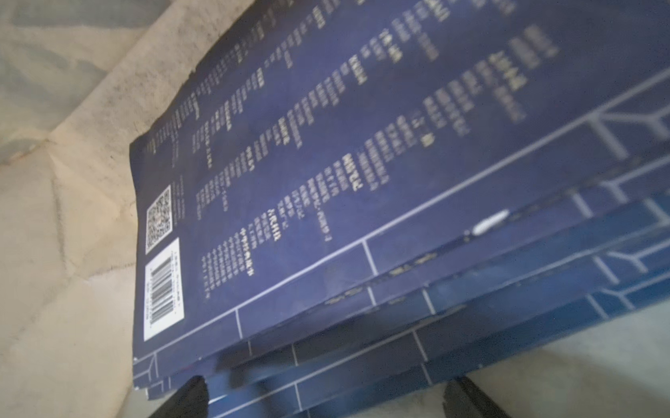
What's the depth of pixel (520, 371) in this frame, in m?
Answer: Roughly 0.088 meters from the viewpoint.
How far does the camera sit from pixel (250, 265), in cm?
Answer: About 9.2 centimeters from the camera.
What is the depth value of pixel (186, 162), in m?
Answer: 0.139 meters.
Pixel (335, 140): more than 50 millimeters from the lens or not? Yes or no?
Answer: yes
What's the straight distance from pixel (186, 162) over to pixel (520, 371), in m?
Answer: About 0.165 meters, straight-line.
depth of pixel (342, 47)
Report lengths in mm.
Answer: Somewhere near 101 millimeters.
